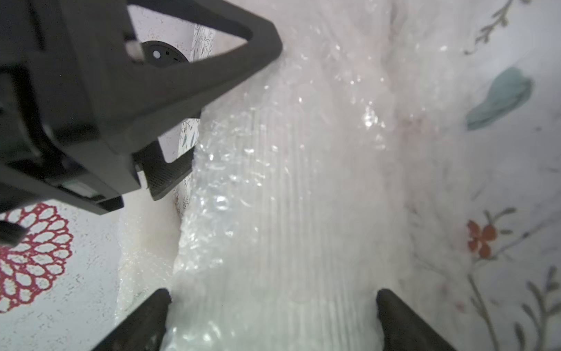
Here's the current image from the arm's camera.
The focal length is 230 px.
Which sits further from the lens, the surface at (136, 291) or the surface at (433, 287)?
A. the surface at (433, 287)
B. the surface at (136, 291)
B.
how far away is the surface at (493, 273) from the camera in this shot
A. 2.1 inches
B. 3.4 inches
B.
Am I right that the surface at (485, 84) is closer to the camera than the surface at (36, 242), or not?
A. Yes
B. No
A.
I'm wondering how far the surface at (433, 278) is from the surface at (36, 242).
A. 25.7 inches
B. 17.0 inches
A.
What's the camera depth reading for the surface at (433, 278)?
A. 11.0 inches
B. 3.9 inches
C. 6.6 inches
B.
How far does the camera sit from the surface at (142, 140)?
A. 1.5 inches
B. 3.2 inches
B.
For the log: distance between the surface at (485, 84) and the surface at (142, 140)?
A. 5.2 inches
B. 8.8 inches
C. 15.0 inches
A.
